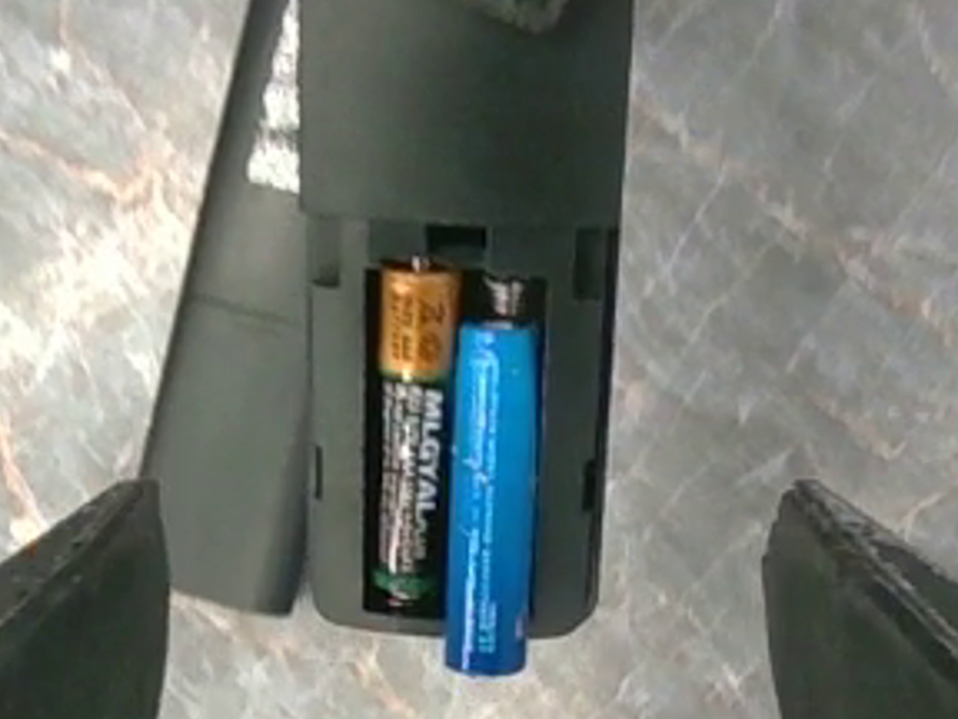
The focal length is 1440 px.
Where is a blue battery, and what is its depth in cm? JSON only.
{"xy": [490, 494], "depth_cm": 17.1}
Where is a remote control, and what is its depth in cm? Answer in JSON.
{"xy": [447, 118], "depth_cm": 16.1}
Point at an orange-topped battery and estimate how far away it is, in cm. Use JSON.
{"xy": [407, 417], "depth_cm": 17.4}
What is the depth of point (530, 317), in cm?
17.1
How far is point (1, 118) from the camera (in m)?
0.32
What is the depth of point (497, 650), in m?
0.17
